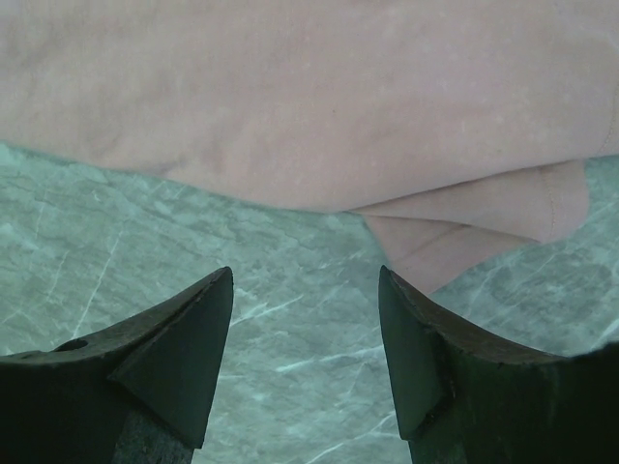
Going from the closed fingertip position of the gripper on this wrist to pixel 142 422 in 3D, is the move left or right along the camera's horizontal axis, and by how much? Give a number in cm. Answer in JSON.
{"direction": "left", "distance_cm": 2.9}

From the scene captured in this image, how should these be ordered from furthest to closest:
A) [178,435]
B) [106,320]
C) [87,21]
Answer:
1. [106,320]
2. [87,21]
3. [178,435]

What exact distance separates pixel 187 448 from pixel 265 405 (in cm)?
16.8

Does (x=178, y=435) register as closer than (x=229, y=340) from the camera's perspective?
Yes

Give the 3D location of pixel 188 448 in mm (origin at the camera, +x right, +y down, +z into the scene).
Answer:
(-34, 58, 100)

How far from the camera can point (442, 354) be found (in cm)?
7.3

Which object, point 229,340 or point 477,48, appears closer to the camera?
point 477,48

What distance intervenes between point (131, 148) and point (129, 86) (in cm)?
3.0

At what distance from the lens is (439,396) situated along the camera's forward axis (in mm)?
73

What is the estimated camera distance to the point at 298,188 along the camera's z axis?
203 mm

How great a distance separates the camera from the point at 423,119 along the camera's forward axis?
191 mm

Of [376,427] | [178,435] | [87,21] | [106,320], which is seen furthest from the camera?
[376,427]

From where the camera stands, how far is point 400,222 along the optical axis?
0.691 feet

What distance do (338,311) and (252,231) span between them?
7.1 centimetres

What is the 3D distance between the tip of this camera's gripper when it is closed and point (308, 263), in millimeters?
70

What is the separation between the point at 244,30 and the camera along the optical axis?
0.577 feet

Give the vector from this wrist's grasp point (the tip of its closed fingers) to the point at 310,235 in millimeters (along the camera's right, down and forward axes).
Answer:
(2, -16, 64)

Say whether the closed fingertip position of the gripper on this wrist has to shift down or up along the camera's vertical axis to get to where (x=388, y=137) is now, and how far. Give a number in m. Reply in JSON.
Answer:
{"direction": "up", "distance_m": 0.066}

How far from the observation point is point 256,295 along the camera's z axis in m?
0.226

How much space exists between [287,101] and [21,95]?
130 mm

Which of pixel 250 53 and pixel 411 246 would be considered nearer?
pixel 250 53

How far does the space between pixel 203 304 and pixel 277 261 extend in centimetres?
10.8

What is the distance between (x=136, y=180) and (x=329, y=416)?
0.640ft

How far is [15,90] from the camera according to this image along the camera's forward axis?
18.3 cm

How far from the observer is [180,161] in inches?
7.77

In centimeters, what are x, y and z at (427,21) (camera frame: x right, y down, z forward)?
(5.2, -9.7, 17.6)

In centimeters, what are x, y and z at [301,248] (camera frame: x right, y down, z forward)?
(-0.9, 1.1, 21.6)
